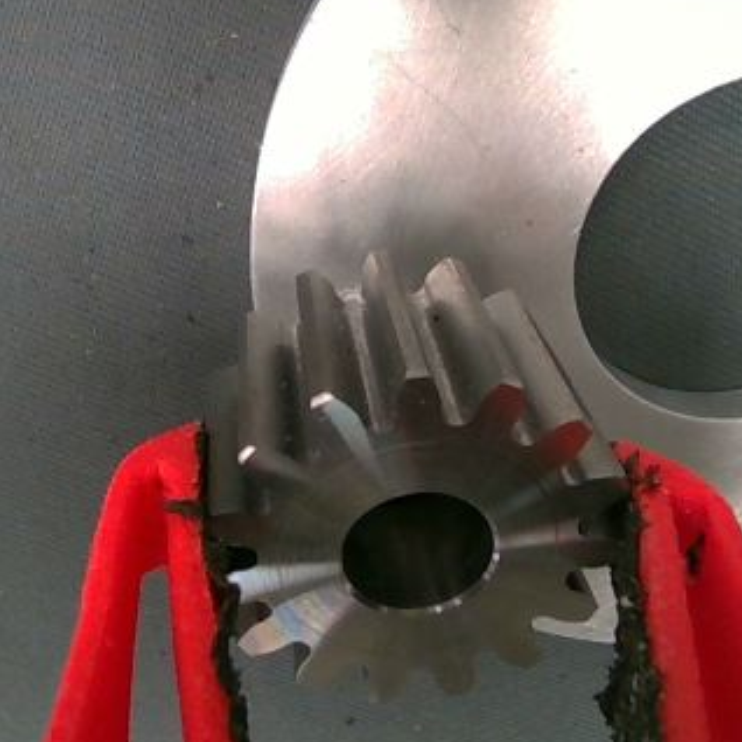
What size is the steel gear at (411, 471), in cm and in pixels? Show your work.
Physical size ≈ 4.5 cm
Opposite edges: (364, 269), (463, 690)
Size in the image = √((463 - 364)² + (690 - 269)²) = 432 px
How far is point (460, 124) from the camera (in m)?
0.12
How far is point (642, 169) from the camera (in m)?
0.13
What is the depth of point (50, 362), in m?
0.14
